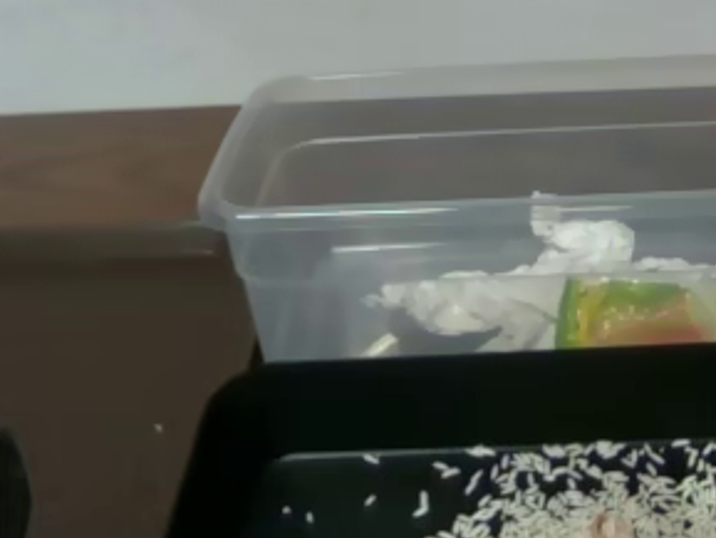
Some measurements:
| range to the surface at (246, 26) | 591 mm |
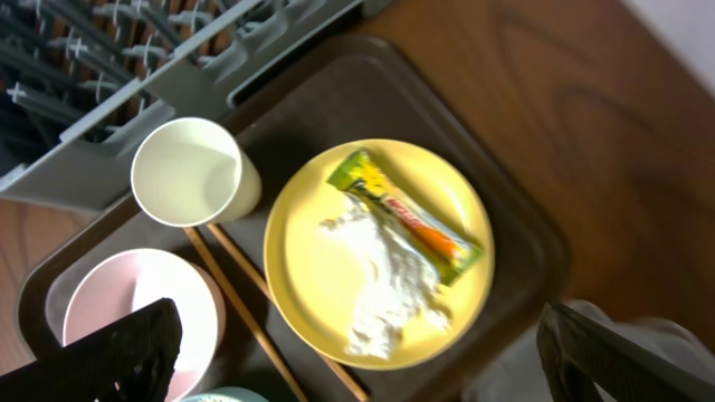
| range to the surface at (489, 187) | 318 mm |
